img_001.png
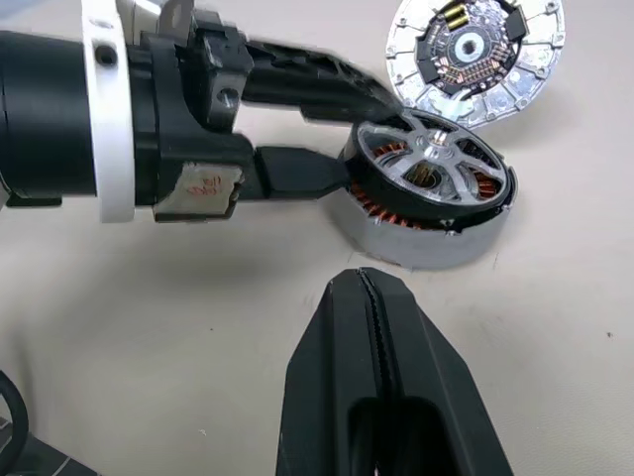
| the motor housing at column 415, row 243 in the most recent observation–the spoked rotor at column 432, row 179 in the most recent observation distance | 1.4 inches. |
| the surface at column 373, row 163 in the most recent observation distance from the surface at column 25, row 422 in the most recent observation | 7.4 inches. |
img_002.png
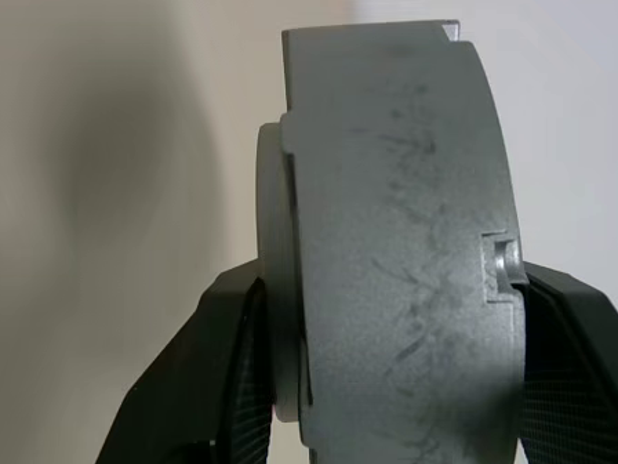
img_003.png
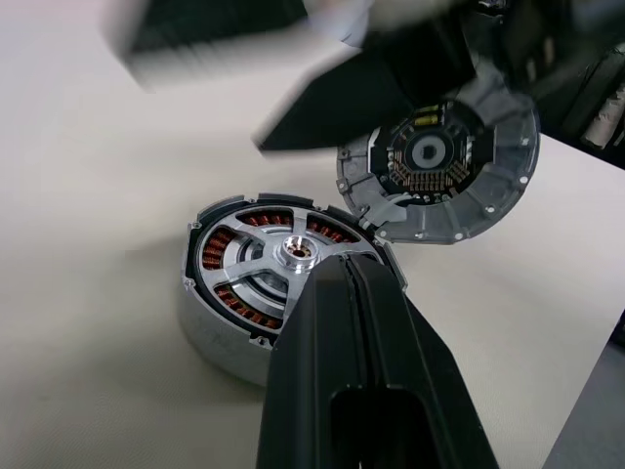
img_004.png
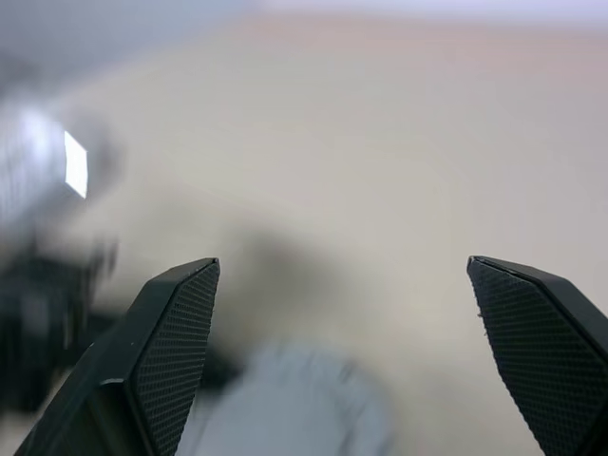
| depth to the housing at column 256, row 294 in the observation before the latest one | 5.3 inches. |
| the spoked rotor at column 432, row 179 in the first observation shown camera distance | 7.7 inches. |
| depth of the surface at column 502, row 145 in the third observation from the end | 3.0 inches. |
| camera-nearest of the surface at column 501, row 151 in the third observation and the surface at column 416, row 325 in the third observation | The surface at column 416, row 325 in the third observation. |
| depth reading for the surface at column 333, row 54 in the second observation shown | 3.5 inches. |
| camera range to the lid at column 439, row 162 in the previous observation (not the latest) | 5.9 inches. |
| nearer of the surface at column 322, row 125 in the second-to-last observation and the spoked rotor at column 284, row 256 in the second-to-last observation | The surface at column 322, row 125 in the second-to-last observation. |
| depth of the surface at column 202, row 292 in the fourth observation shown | 3.6 inches. |
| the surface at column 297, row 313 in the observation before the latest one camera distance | 2.9 inches. |
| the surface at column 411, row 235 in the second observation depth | 2.8 inches. |
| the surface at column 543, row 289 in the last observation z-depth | 3.0 inches. |
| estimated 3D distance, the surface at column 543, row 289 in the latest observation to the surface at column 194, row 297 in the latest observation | 2.9 inches. |
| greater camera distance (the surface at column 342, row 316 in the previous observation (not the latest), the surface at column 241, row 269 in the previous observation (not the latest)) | The surface at column 241, row 269 in the previous observation (not the latest). |
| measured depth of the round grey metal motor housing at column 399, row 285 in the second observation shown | 2.8 inches. |
